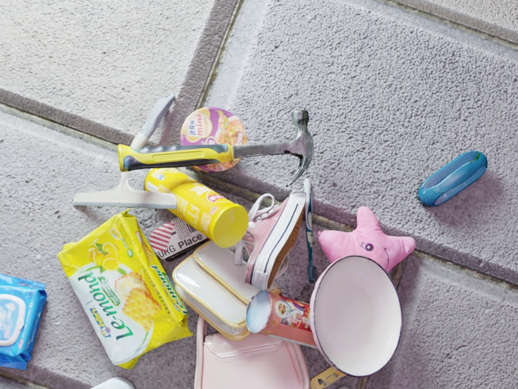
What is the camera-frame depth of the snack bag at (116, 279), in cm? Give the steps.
Edges: (92, 231), (155, 348)
True size parallel to the image plane ≈ 22.5 cm
Size in the image = √((155 − 92)² + (348 − 231)²) = 133 px
Focal length ≈ 580 px
Distance from the camera = focal length × true size / size in the image = 580 × 22.5 / 133 = 98.1 cm
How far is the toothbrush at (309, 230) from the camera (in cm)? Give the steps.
Edges: (305, 178), (312, 283)
True size parallel to the image plane ≈ 19.0 cm
Size in the image = √((312 − 305)² + (283 − 178)²) = 105 px
Distance from the camera = focal length × true size / size in the image = 580 × 19.0 / 105 = 105.0 cm
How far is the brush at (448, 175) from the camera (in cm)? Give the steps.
Edges: (420, 201), (485, 155)
True size parallel to the image plane ≈ 14.2 cm
Size in the image = √((485 − 420)² + (201 − 155)²) = 80 px
Distance from the camera = focal length × true size / size in the image = 580 × 14.2 / 80 = 103.0 cm
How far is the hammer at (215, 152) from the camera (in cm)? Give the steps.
Edges: (121, 171), (311, 134)
True size parallel to the image plane ≈ 31.7 cm
Size in the image = √((311 − 121)² + (171 − 134)²) = 194 px
Distance from the camera = focal length × true size / size in the image = 580 × 31.7 / 194 = 94.8 cm
